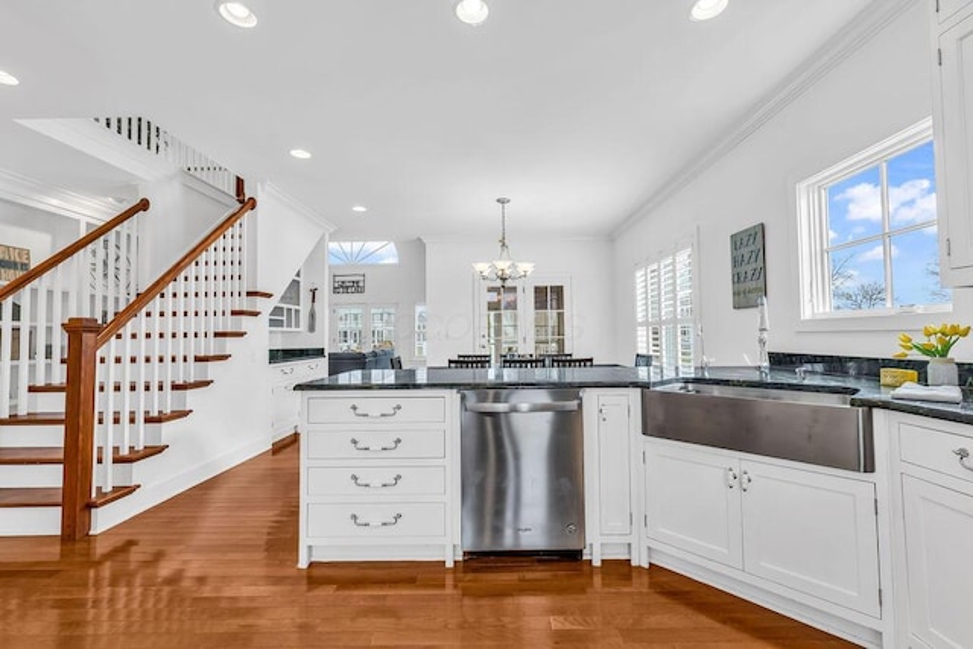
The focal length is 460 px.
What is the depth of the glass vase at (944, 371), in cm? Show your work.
Edge pixels: (926, 371), (958, 371)
Actual size ≈ 11.2 cm
Apparent size = 958 − 926 = 32 px
Distance = focal length × actual size ÷ apparent size = 460 × 11.2 ÷ 32 = 161.0 cm
